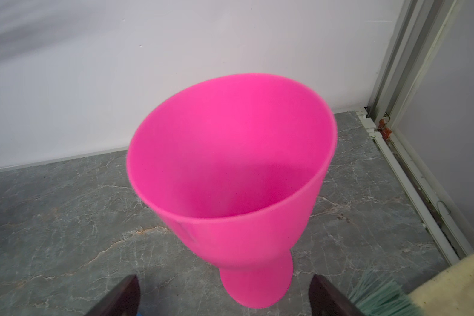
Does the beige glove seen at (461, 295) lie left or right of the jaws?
right
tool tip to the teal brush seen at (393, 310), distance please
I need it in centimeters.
14.8 centimeters
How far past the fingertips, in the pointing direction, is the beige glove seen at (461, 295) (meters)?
0.038 meters
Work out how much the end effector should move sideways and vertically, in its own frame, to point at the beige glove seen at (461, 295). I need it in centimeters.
right: 18.2 centimeters; down: 5.8 centimeters
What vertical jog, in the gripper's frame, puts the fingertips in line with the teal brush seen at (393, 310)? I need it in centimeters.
down: 6.5 centimeters
